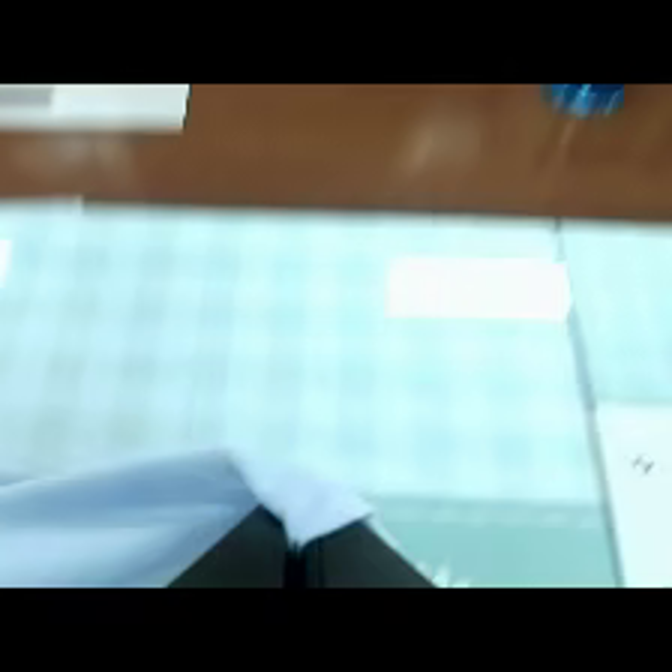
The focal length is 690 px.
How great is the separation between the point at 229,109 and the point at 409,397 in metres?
0.508

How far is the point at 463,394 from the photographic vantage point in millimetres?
730

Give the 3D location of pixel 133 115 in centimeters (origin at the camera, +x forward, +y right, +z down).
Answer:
(96.0, -22.0, -36.2)

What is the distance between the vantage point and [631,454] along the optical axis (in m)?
0.702

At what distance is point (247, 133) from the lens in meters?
0.938

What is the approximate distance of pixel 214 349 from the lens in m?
0.758

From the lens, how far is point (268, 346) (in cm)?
76.1

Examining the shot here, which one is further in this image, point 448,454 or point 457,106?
point 457,106

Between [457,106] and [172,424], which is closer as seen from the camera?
[172,424]

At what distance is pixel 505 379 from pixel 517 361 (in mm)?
28

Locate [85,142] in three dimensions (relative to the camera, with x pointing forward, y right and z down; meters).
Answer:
(0.929, -0.278, -0.314)

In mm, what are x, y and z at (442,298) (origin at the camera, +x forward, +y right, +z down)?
(791, 174, -88)

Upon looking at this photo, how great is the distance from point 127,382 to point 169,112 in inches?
17.18

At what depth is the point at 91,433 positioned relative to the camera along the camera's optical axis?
2.330 ft

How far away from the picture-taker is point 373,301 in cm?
78.9

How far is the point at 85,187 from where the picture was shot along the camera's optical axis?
879 millimetres

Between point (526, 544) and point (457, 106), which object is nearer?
point (526, 544)

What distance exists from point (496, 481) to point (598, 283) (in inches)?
11.32

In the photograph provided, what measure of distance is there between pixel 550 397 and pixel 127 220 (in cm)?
53.5

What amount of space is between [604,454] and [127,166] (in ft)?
2.200

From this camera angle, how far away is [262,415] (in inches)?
28.28
